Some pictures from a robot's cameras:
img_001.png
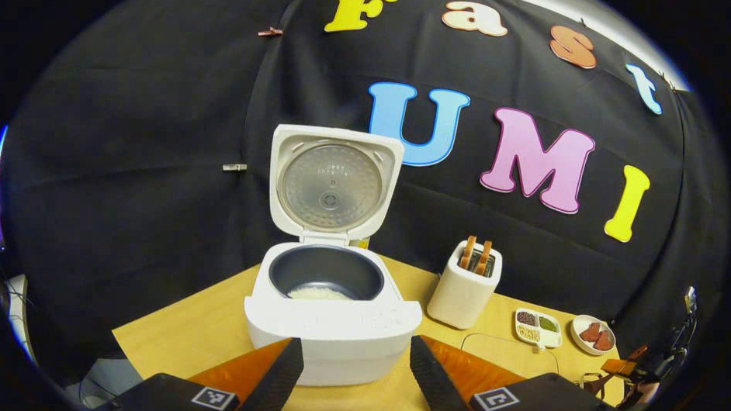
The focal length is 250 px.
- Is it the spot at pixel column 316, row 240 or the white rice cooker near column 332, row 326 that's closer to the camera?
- The white rice cooker near column 332, row 326.
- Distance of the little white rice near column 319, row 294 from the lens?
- Roughly 0.490 metres.
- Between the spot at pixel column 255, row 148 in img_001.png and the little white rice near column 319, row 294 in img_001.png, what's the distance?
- Roughly 0.720 metres.
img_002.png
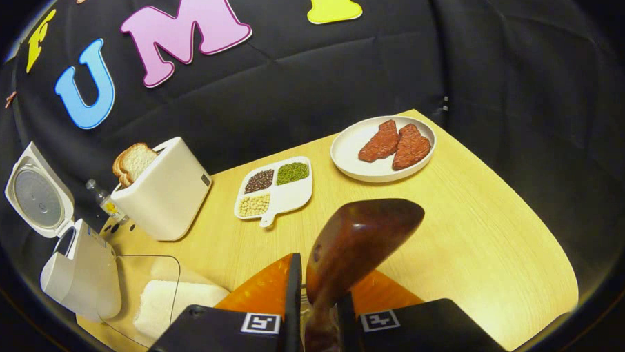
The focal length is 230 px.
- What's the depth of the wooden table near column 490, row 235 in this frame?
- Roughly 0.191 metres.
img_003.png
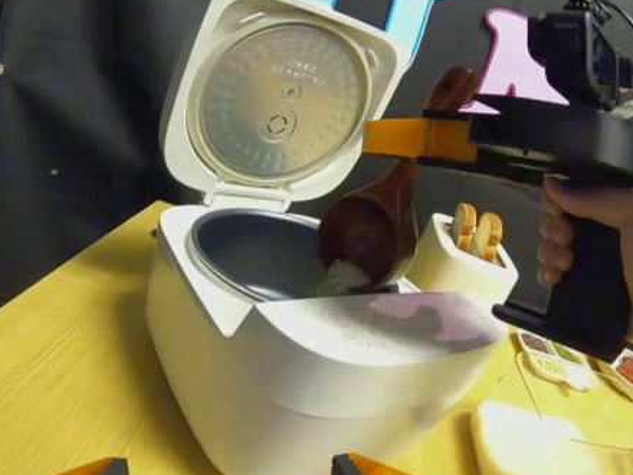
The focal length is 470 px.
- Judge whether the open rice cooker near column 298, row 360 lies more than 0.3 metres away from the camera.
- No.
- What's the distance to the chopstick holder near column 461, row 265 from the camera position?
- Roughly 0.590 metres.
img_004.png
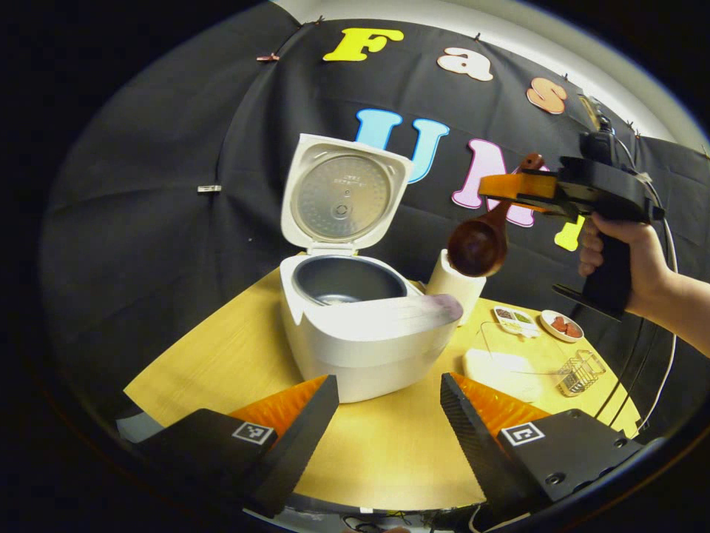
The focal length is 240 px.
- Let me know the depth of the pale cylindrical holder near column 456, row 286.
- Roughly 0.535 metres.
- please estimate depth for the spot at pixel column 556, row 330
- Roughly 0.556 metres.
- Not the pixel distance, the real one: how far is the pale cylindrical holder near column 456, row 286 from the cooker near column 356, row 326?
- Roughly 0.387 metres.
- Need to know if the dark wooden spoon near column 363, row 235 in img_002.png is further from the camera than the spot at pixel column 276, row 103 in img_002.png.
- No.
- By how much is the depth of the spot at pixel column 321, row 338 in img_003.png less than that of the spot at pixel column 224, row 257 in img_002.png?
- 0.071 metres.
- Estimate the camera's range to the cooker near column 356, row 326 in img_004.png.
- Roughly 0.236 metres.
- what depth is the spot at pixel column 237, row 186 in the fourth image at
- Roughly 0.776 metres.
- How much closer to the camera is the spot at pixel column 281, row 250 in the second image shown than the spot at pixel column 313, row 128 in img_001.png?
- 0.120 metres.
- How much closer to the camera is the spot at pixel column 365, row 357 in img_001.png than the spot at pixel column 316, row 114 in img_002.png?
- 0.350 metres.
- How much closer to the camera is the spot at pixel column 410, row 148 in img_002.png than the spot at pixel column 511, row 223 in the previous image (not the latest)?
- 0.525 metres.
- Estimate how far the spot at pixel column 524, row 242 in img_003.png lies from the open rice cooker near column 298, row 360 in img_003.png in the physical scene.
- Roughly 0.789 metres.
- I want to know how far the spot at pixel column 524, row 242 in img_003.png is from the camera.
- Roughly 0.889 metres.
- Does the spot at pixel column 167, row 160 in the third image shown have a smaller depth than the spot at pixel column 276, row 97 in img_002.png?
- Yes.
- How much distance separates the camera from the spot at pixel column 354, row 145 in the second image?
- Roughly 0.435 metres.
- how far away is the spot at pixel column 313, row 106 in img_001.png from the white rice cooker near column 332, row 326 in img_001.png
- Roughly 0.825 metres.
